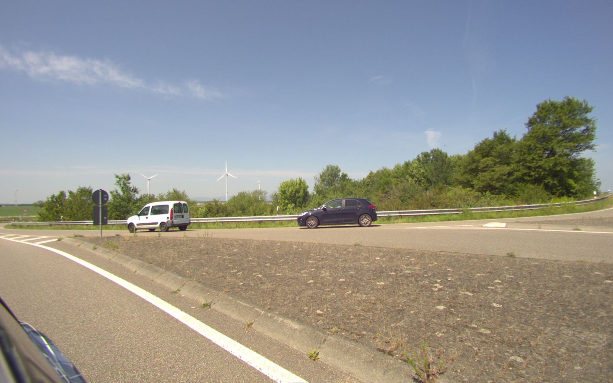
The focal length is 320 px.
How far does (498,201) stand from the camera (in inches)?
934

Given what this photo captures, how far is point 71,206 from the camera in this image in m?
43.5

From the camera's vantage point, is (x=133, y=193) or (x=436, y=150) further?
(x=436, y=150)

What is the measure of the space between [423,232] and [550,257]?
15.1ft

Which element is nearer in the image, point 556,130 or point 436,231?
point 436,231

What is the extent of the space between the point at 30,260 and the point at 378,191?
180ft

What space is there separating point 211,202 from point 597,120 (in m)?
34.4

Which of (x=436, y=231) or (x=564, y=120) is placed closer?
(x=436, y=231)

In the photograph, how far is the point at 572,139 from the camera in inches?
1135

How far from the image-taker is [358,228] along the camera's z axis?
1491 cm

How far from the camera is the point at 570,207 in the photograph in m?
20.7

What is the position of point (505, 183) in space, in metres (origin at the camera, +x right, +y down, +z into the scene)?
(19.89, -0.62, 31.14)

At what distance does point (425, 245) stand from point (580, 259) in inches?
123

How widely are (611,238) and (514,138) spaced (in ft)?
98.6

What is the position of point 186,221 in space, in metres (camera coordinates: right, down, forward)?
(-6.51, 1.72, 17.96)

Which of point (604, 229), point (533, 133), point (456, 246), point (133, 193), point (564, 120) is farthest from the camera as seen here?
point (133, 193)

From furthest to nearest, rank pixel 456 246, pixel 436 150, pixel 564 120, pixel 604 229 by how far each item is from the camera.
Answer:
pixel 436 150 → pixel 564 120 → pixel 604 229 → pixel 456 246

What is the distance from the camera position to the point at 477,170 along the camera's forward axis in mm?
36169

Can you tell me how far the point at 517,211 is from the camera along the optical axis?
776 inches

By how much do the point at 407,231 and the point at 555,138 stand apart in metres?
26.8

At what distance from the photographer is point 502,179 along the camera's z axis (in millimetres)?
30981

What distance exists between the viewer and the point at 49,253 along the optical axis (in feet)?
30.7

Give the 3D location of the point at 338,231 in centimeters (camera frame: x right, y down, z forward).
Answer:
(154, 167, 1326)
